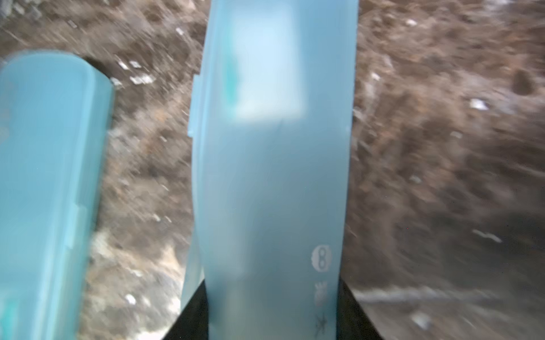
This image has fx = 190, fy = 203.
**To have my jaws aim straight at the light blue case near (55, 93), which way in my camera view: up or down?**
up

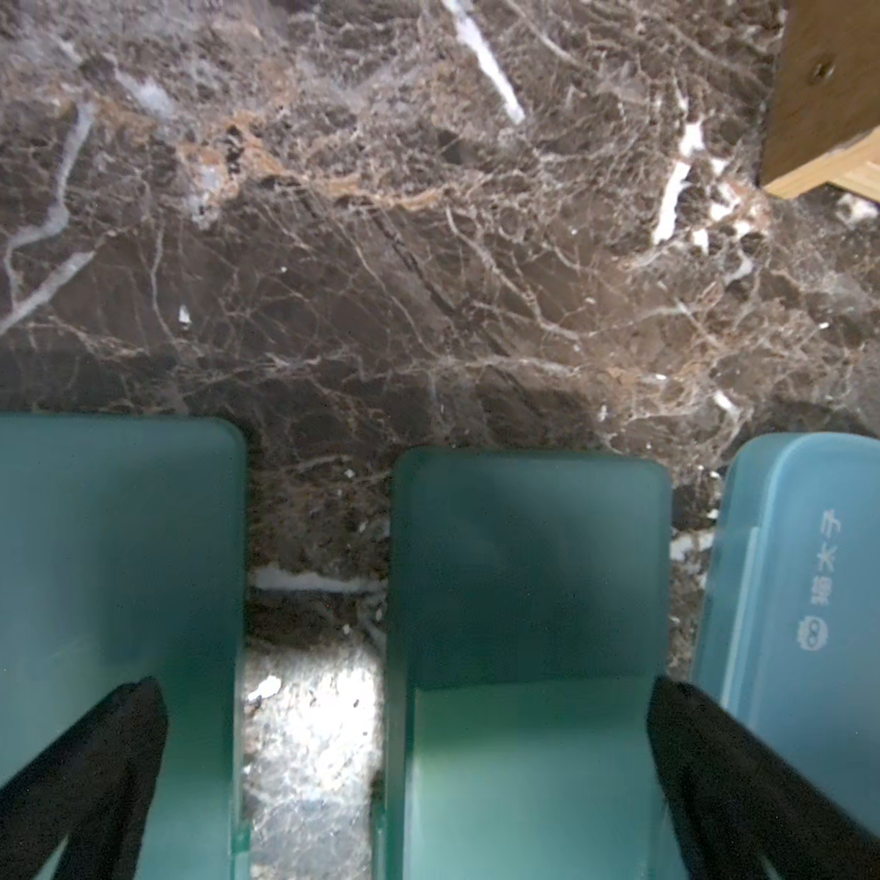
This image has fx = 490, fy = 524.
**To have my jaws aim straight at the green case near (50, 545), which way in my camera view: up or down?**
up

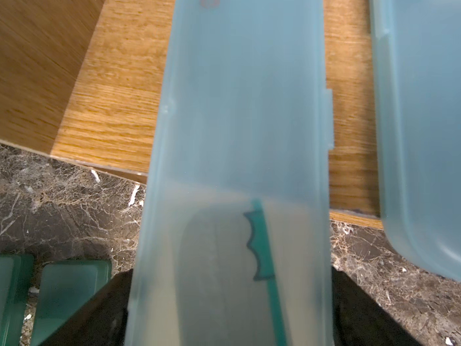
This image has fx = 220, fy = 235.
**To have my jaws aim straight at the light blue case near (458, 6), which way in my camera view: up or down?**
up

